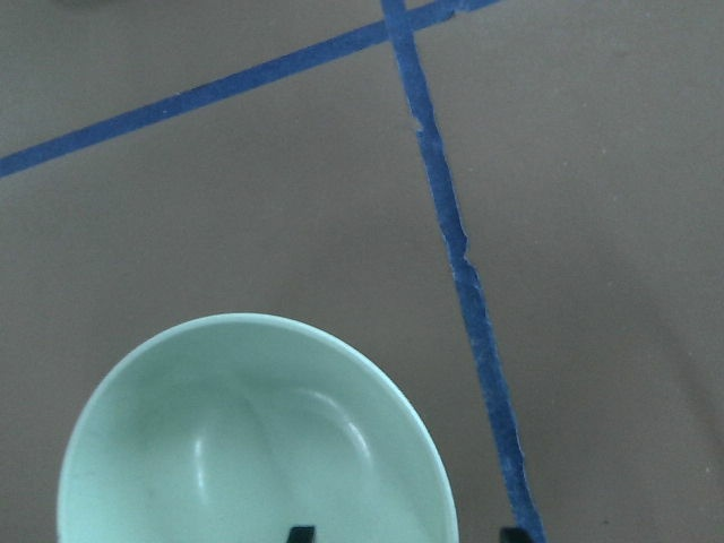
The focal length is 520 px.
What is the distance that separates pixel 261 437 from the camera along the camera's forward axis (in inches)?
8.44

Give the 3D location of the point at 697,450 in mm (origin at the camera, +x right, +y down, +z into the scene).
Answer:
(121, 66, 189)

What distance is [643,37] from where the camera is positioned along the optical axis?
20.2 cm

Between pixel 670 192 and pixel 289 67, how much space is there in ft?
0.541

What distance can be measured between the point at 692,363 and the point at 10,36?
0.349 metres

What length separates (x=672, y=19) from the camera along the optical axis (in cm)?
20.0

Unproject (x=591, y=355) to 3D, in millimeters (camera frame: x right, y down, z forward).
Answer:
(86, 33, 199)

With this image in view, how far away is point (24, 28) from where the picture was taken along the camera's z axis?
267 millimetres

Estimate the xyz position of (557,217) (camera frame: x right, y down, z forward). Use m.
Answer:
(0.076, -0.020, 0.205)

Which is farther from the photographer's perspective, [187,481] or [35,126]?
[35,126]

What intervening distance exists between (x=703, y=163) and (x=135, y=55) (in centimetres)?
25.1

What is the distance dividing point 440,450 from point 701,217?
0.133 metres

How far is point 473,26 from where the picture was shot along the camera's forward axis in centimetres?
21.7

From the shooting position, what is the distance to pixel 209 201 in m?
0.238

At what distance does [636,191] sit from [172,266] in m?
0.198

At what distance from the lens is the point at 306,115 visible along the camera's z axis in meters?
0.230

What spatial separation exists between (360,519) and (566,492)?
0.079m

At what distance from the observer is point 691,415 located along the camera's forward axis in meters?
0.190

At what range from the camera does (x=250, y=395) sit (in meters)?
0.214

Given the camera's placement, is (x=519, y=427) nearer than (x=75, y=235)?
Yes

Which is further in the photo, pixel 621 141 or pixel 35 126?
pixel 35 126
